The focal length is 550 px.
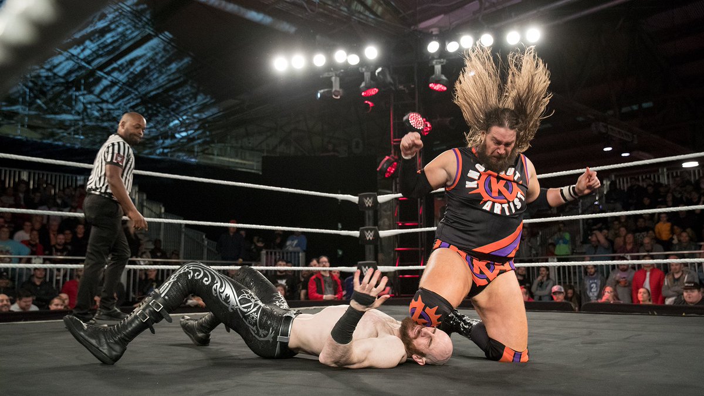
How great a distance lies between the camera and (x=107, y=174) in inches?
106

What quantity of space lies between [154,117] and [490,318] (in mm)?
9689

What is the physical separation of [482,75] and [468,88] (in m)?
0.07

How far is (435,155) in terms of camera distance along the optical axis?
10.9 metres

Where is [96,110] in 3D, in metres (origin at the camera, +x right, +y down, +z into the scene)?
(-4.52, -1.56, 9.80)

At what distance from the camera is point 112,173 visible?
270 centimetres

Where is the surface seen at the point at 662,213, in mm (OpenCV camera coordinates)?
(4053, 207, 7238)

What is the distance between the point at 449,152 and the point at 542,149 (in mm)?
10459

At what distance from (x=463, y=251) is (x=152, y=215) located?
32.1 feet

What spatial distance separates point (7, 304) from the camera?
4.42 m

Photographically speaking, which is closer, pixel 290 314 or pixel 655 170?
pixel 290 314

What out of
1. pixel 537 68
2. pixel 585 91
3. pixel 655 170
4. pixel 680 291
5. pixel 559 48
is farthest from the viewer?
pixel 655 170

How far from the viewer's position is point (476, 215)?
6.97ft

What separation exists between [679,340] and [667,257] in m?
4.62

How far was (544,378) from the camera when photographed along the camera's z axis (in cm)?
163

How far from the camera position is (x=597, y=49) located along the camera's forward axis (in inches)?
319

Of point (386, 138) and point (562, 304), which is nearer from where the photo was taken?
point (562, 304)

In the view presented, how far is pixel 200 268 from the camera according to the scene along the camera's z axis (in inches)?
78.9

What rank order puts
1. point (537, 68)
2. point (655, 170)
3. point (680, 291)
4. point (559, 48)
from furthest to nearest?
point (655, 170), point (559, 48), point (680, 291), point (537, 68)

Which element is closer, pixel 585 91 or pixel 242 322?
pixel 242 322

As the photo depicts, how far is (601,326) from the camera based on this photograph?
9.45ft

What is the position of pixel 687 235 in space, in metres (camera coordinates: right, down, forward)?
(3.88, 0.43, 6.39)

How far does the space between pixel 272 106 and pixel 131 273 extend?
14.9 ft
